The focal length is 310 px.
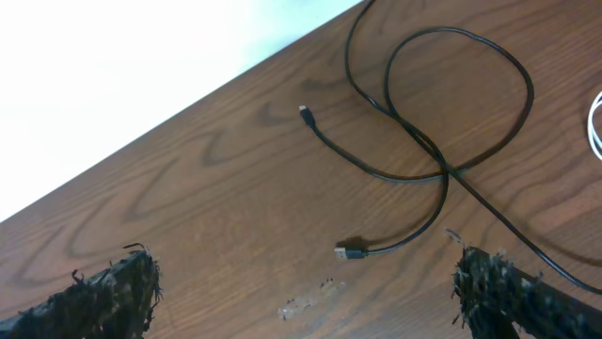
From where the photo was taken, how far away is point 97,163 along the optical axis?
46.2cm

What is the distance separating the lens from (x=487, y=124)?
33.6 centimetres

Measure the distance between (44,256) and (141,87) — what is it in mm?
295

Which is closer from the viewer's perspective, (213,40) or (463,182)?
(463,182)

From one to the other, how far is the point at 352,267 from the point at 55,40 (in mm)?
372

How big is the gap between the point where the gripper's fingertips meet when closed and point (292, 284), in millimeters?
267

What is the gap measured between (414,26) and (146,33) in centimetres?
32.1

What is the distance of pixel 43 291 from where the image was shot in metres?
0.42

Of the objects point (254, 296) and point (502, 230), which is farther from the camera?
point (254, 296)

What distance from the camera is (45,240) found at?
1.465 feet

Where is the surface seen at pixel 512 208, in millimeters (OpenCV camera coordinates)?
(218, 41, 308)

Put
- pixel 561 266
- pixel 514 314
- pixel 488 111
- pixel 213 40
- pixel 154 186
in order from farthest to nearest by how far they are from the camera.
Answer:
1. pixel 154 186
2. pixel 213 40
3. pixel 488 111
4. pixel 561 266
5. pixel 514 314

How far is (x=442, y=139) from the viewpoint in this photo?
344mm

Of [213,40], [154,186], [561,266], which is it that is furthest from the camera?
[154,186]

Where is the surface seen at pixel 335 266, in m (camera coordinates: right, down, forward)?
(0.041, 0.109, 0.337)

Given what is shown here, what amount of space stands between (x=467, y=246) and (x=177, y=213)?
1.142 ft

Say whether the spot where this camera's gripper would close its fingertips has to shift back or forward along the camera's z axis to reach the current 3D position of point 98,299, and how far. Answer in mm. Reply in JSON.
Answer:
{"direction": "back", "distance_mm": 23}

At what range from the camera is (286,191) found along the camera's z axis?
0.38m

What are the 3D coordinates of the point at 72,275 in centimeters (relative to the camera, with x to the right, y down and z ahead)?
(-31.2, 14.9, 41.9)

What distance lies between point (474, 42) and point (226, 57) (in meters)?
0.31

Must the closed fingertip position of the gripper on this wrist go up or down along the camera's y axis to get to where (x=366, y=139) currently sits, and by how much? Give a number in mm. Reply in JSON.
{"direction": "up", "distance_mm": 69}

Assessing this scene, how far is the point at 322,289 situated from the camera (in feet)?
1.09

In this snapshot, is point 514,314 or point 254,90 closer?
point 514,314

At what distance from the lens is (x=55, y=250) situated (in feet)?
1.44

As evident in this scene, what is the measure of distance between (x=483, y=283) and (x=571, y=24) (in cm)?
42.1

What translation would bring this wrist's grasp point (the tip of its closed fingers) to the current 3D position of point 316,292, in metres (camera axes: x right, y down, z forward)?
(0.020, 0.102, 0.240)

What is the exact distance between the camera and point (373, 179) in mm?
352
